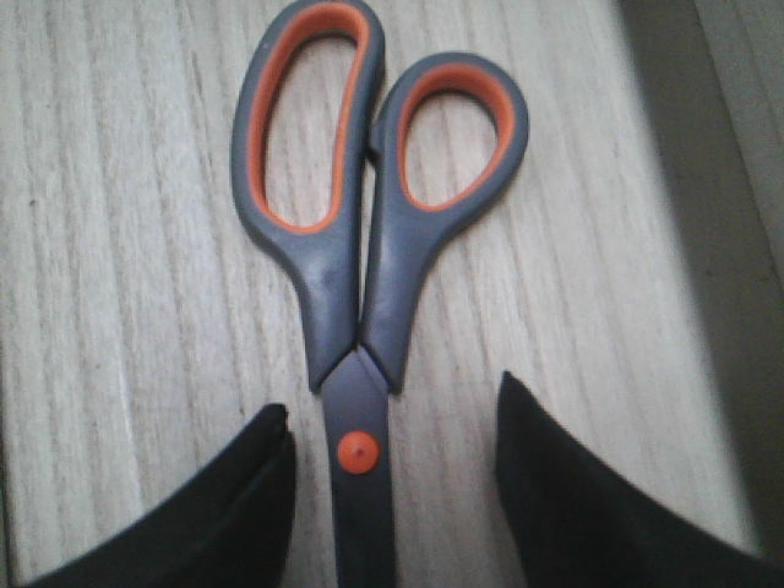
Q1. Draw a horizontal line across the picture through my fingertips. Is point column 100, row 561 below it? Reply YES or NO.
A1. YES

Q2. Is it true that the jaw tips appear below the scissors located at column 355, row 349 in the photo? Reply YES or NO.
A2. YES

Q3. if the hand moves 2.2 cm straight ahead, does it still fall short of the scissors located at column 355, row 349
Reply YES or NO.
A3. YES

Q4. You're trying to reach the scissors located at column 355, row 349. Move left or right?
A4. Left

